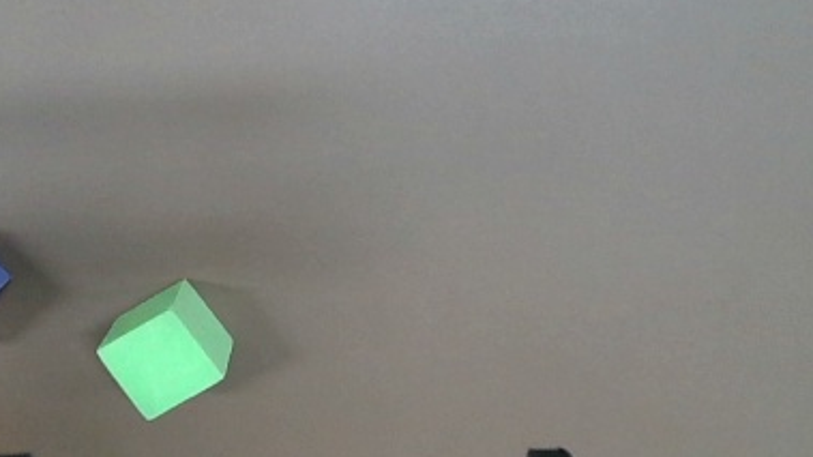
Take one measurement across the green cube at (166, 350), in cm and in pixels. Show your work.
True size ≈ 7.9 cm
Edge pixels: (115, 382), (218, 320)
Size in the image = √((218 - 115)² + (382 - 320)²) = 120 px
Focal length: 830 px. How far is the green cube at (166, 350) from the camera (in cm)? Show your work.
Distance from the camera = focal length · true size / size in the image = 830 · 7.9 / 120 = 54.6 cm
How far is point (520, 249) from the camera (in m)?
0.583
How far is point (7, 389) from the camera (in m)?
0.604
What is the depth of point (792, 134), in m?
0.567
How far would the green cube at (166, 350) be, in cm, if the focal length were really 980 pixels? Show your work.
Distance from the camera = focal length · true size / size in the image = 980 · 7.9 / 120 = 64.5 cm
